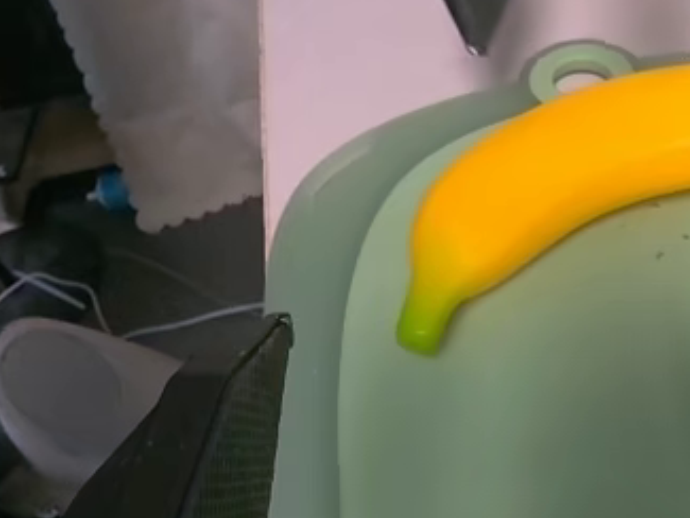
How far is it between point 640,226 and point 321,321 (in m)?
0.093

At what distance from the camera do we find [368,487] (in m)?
0.195

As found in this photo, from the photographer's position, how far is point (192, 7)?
1.194 metres

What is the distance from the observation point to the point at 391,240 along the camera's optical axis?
0.791 feet

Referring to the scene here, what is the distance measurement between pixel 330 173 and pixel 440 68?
62 millimetres

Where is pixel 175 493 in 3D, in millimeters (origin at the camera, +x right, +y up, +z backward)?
(-17, -24, -88)

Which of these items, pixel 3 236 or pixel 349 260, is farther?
pixel 3 236

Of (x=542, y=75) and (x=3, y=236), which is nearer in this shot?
(x=542, y=75)

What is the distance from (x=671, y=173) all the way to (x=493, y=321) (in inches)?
2.51

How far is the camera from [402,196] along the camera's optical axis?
25.1cm

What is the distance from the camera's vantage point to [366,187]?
26.0 cm

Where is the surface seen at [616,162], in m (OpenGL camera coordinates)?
(0.073, 0.026, -0.219)

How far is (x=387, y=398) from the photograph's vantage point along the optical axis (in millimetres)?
210

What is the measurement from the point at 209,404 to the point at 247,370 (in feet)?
0.036

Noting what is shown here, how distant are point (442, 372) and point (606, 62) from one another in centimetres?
13.1

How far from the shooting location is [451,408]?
0.672 ft

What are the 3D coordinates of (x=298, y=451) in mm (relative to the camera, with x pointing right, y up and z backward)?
(-11, -47, -205)

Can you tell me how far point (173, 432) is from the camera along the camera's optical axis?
3.85 inches

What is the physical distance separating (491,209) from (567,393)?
0.052 meters

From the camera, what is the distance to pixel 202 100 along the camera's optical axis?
4.251ft
